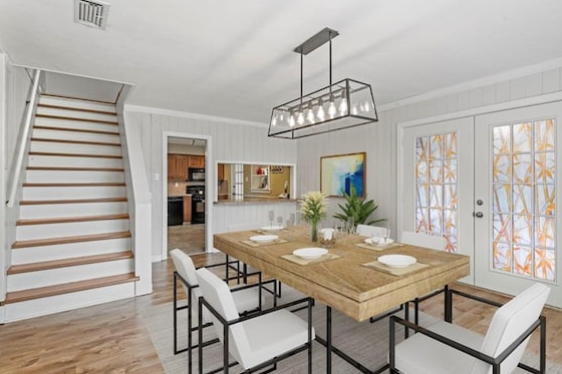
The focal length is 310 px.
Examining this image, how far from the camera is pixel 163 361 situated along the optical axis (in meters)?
2.26

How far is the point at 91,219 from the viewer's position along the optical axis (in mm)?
3829

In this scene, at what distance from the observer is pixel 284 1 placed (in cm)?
202

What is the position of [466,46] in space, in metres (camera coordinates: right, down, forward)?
(1.61, -1.22, 2.65)

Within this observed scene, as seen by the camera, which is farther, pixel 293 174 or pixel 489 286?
pixel 293 174

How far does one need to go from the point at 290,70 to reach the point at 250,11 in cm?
117

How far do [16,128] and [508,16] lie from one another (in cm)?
462

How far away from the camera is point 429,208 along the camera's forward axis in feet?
13.5

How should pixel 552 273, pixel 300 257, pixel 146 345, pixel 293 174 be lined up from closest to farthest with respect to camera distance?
pixel 300 257, pixel 146 345, pixel 552 273, pixel 293 174

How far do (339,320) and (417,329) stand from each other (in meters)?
1.54

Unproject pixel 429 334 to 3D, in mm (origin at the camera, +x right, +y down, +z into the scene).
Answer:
(658, 654, 1367)

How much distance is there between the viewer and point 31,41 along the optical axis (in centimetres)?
268

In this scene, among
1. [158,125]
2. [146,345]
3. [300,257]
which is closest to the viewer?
[300,257]

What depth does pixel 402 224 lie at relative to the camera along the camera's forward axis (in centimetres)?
438

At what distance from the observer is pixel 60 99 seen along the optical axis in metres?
5.05

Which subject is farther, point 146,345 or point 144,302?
point 144,302

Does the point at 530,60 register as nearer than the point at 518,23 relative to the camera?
No

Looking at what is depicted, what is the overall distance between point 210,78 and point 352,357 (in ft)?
10.2

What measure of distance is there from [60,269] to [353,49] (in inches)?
142

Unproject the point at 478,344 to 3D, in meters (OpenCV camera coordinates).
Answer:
(1.03, 0.82, 1.60)

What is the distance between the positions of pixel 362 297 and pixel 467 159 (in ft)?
9.86

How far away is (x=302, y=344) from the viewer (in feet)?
5.79

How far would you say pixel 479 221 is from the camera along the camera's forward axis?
358cm
